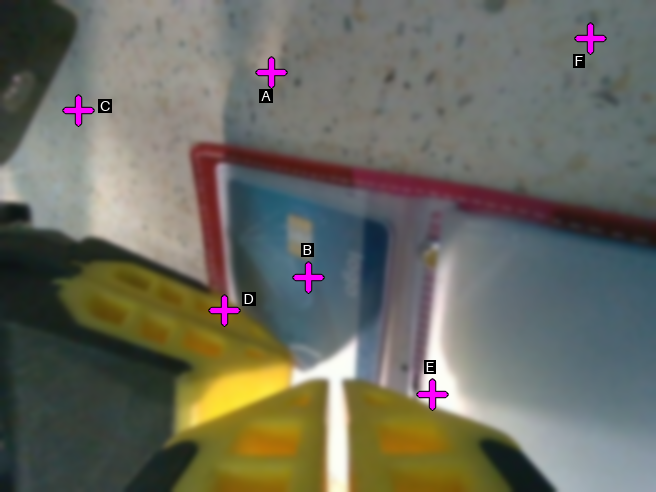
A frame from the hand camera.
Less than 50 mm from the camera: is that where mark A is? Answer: No.
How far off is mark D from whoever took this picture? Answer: 122 mm.
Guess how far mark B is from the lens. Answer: 109 mm.
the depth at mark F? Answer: 62 mm.
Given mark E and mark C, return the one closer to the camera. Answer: Mark E.
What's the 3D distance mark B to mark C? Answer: 146 mm.
